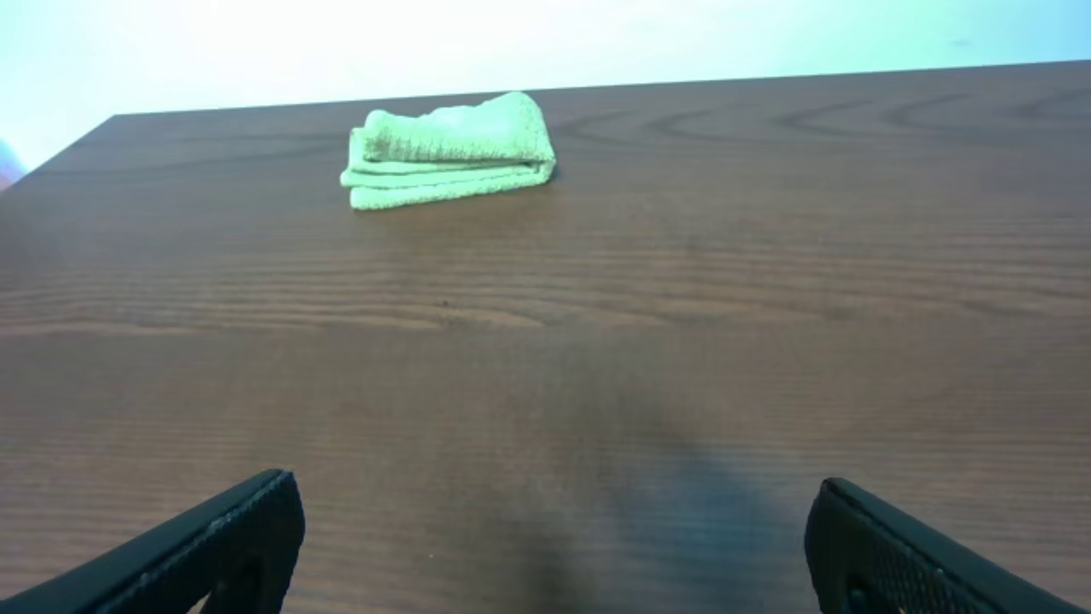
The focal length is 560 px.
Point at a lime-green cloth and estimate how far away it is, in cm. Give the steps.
Pixel: (461, 152)
Endpoints: (347, 164), (548, 136)
Span in pixels = √((548 - 347)² + (164 - 136)²) = 203 px
Actual span ≈ 15.5 cm
Depth = focal length · actual span / span in pixels = 560 · 15.5 / 203 = 42.8 cm
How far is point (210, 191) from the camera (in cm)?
47.4
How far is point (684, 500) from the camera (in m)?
0.239
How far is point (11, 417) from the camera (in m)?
0.302
